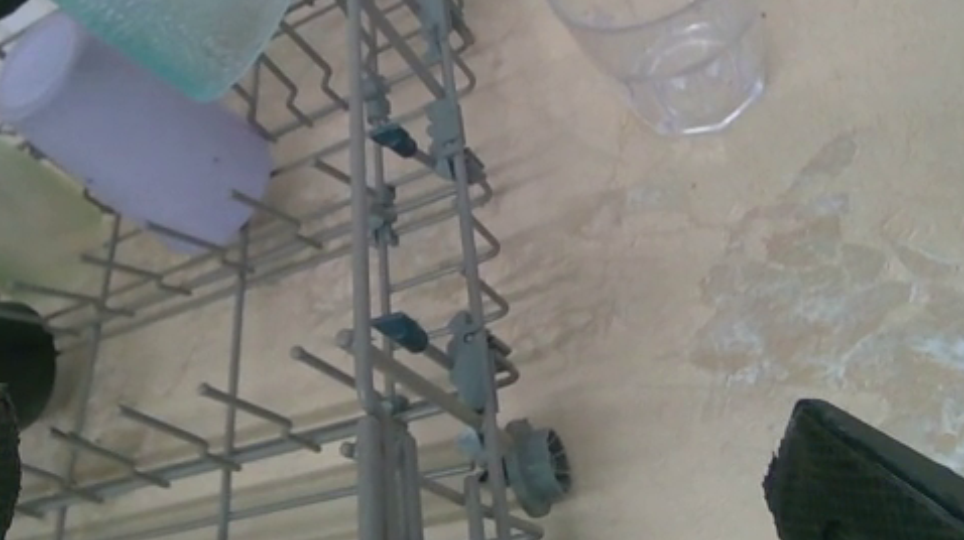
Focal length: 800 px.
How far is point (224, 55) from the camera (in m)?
0.305
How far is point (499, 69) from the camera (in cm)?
45.6
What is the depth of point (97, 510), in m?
0.436
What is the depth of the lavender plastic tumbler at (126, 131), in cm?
39.4
